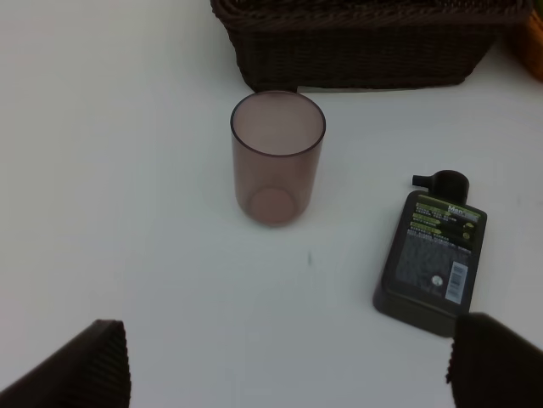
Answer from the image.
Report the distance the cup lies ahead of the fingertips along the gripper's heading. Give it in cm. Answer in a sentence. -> Counting only the direction the gripper points, the cup is ahead of the jaw tips by 30.3 centimetres.
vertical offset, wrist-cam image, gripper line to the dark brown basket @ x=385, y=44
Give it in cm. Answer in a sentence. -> Viewed through the wrist-mounted camera, the dark brown basket @ x=385, y=44 is displaced vertically from the gripper's boresight by 2.7 centimetres up.
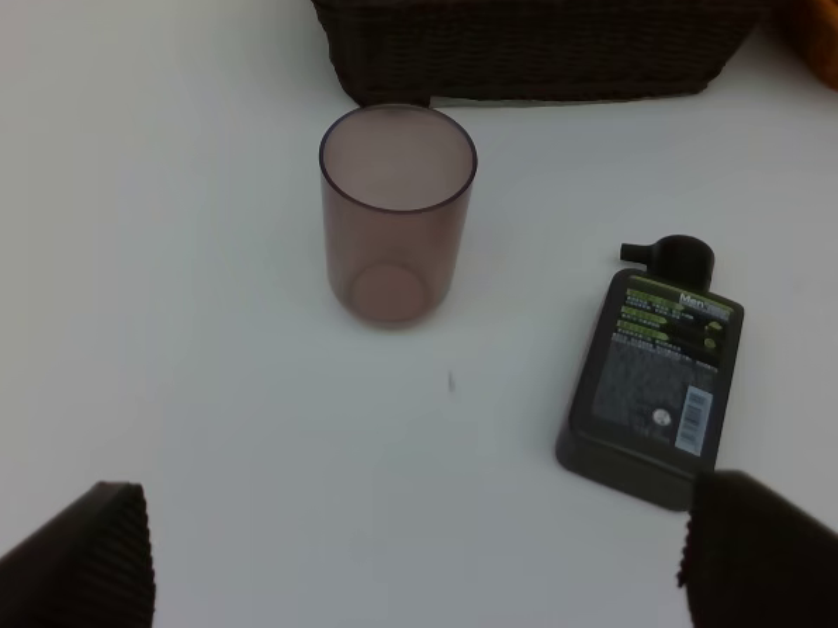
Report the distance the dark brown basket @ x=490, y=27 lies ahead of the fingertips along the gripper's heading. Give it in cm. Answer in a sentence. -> Counting only the direction the gripper points, the dark brown basket is ahead of the jaw tips by 38.9 centimetres.
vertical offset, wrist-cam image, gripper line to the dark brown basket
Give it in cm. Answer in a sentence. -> Viewed through the wrist-mounted camera, the dark brown basket is displaced vertically from the gripper's boresight by 2.8 centimetres up.
